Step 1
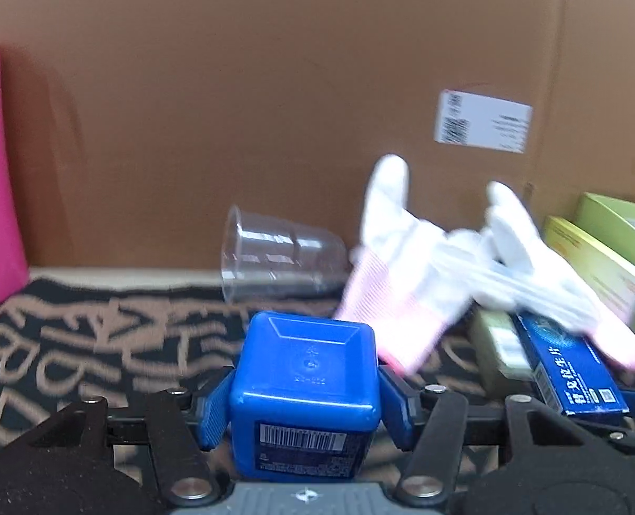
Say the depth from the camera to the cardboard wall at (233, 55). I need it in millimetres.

215 mm

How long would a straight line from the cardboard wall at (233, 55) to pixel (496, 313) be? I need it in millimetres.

235 mm

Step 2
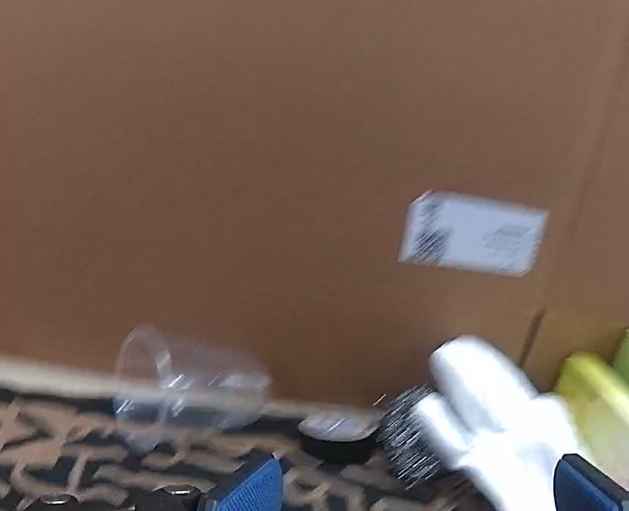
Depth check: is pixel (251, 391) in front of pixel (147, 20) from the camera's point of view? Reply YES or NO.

NO

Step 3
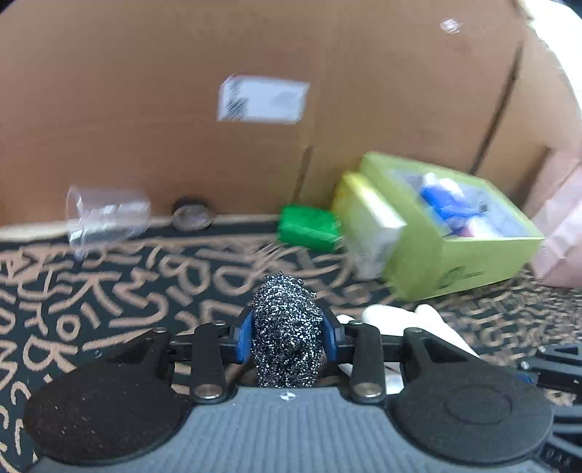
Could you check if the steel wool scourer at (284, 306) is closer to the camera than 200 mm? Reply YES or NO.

YES

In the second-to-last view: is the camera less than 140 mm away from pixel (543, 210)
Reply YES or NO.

NO

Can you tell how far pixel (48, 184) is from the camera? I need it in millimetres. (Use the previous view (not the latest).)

319 mm

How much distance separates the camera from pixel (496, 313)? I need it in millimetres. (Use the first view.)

230 mm

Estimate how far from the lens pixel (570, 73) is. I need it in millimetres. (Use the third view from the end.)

239 mm

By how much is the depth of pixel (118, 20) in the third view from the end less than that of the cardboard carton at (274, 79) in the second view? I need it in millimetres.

101 mm

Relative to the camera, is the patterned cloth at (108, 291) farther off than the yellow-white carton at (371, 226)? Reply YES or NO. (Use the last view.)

NO

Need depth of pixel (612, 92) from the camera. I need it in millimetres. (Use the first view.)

249 mm

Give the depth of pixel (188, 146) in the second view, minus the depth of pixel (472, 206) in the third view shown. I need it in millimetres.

-91 mm

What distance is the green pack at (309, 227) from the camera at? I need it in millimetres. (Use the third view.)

292 mm

